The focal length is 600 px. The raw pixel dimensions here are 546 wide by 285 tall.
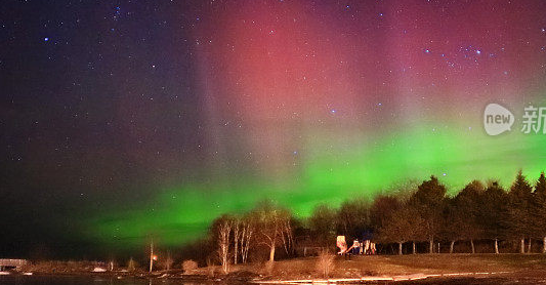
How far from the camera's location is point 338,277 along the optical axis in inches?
3164

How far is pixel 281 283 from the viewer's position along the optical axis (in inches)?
2928

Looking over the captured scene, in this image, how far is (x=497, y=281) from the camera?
208ft

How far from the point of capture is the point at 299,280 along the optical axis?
257 ft

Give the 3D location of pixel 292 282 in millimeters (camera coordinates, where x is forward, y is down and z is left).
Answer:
(75694, 17558, -2497)

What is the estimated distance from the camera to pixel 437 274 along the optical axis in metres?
79.7

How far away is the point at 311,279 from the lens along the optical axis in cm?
7783

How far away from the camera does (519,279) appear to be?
6385cm

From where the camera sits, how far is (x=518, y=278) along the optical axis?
65403 millimetres

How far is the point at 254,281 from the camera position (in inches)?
3148
